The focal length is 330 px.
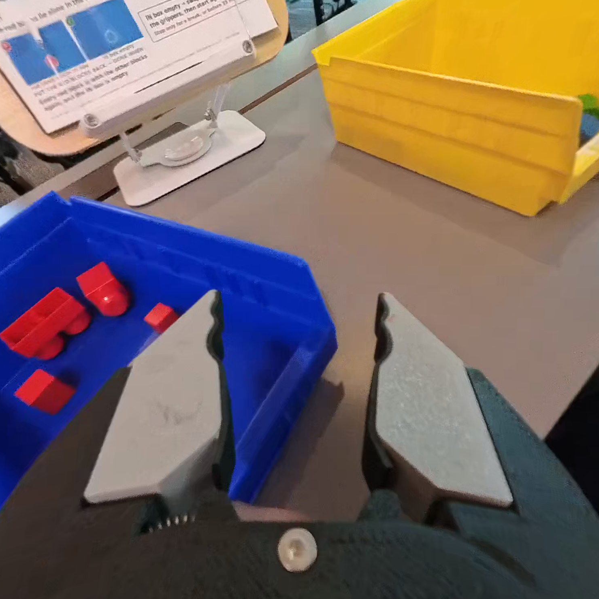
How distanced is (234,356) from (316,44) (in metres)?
0.725

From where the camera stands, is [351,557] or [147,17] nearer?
[351,557]

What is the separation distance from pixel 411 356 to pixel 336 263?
23.0 cm

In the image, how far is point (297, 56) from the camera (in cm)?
69.4

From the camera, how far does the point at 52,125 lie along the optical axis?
35.0 centimetres

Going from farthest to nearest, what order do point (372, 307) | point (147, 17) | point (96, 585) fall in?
point (147, 17) > point (372, 307) > point (96, 585)

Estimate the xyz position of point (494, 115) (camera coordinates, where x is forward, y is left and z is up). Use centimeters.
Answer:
(26.5, -15.2, 14.1)

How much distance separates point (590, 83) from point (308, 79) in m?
0.412

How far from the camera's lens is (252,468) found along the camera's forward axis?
17.0 centimetres

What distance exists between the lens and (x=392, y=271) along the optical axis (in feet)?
0.972

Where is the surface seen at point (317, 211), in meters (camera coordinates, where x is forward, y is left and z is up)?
(0.373, -0.021, 0.095)

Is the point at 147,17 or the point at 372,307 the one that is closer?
the point at 372,307

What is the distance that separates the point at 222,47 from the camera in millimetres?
389

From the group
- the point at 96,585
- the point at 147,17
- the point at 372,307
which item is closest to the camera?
the point at 96,585

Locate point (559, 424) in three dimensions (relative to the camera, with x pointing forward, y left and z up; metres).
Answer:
(0.286, -0.236, -0.116)

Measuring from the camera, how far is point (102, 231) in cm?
30.3

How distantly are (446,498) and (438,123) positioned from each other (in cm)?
33.4

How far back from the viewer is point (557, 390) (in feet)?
0.672

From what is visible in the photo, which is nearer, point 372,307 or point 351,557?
point 351,557

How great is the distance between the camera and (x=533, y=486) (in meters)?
0.059

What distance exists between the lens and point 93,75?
0.357m

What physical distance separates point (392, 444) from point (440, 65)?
0.574 meters

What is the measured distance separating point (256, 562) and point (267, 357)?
216mm
